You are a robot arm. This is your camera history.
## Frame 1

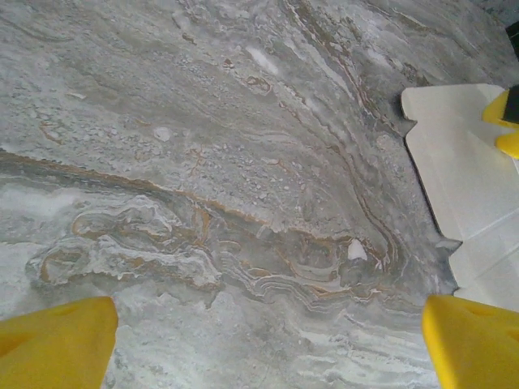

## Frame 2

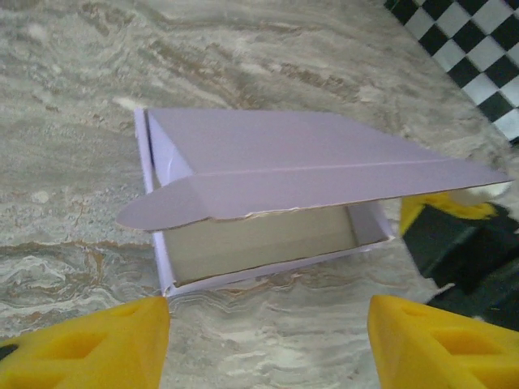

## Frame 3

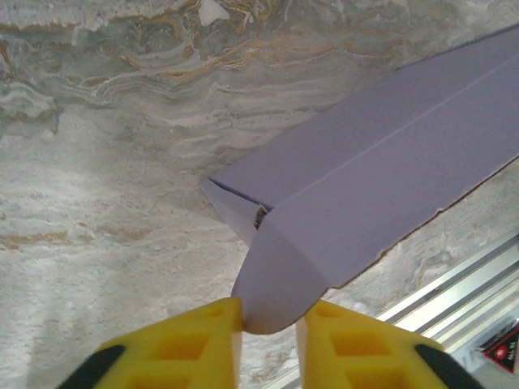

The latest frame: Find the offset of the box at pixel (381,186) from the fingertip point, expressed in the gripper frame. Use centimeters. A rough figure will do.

3 cm to the right; 3 cm up; 2 cm forward

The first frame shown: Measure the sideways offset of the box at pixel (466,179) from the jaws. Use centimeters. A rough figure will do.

24 cm to the right

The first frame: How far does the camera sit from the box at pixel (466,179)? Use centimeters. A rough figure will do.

38 cm

